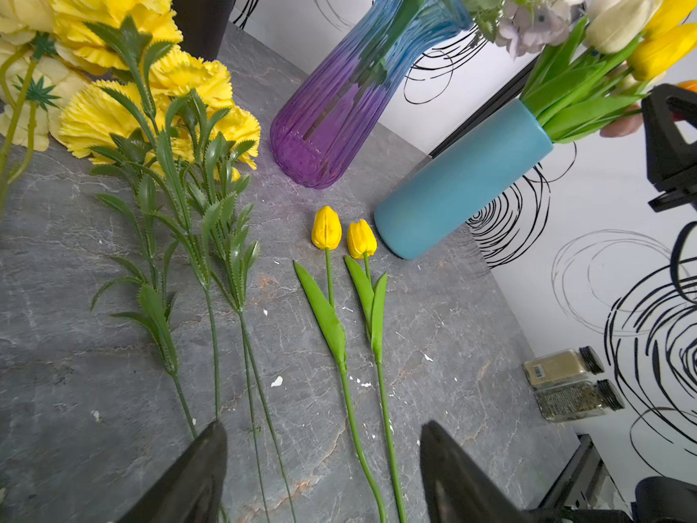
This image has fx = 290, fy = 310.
sensor-to-point at (210,458) distance = 0.076 metres
more distant of the point at (559,297) / the point at (76,287) = the point at (559,297)
the point at (351,341) vs the point at (300,444) nearer camera = the point at (300,444)
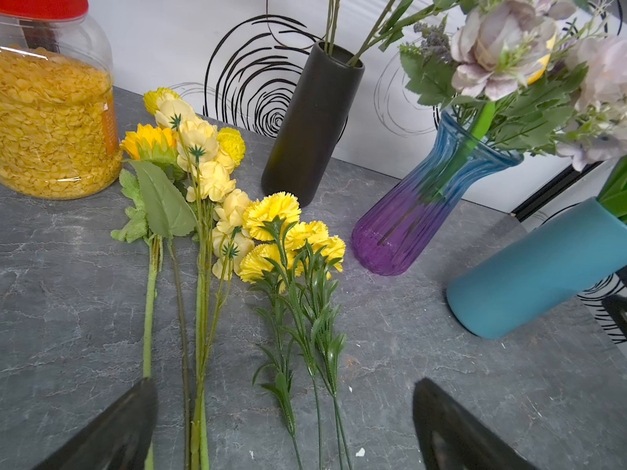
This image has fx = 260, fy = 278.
sensor-to-point at (146,17) distance = 0.434 metres
more distant of the point at (160,236) / the point at (127,299) = the point at (160,236)
the point at (219,84) vs the point at (589,127) nearer camera = the point at (589,127)
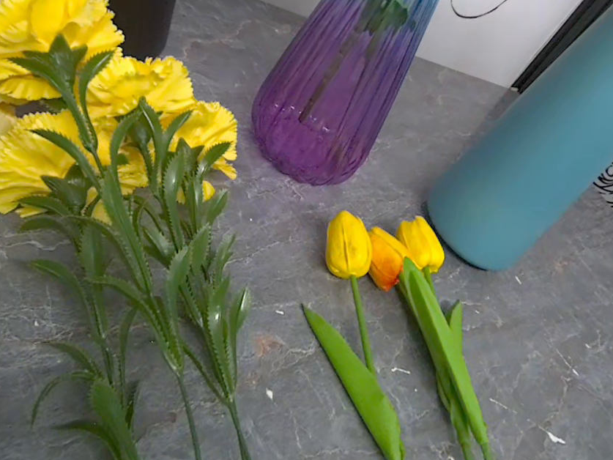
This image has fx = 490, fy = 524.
sensor-to-point at (100,273) distance = 0.247 metres
more distant of the point at (468,36) / the point at (372,324) = the point at (468,36)
the point at (310,30) vs the point at (451,86) nearer camera = the point at (310,30)
